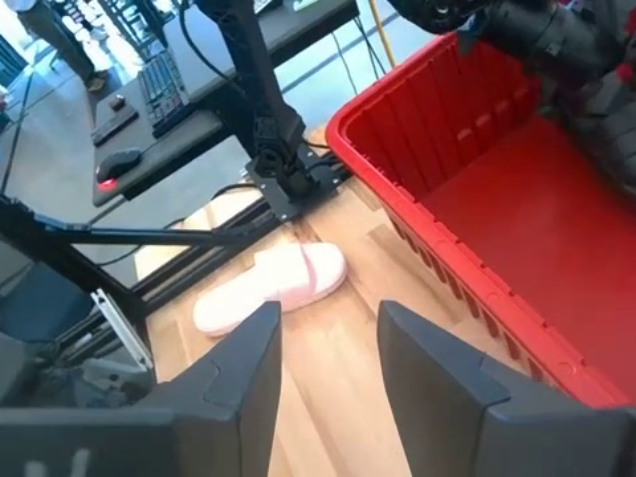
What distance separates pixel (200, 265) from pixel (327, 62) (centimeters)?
219.1cm
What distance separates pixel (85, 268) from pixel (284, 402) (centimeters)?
36.5cm
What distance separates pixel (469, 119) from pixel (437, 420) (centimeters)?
60.5cm
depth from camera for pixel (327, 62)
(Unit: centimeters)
Roughly 262.4cm from the viewpoint.
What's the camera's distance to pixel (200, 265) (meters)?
0.757m from the camera.
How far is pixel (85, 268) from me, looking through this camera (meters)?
Looks like 0.638m.
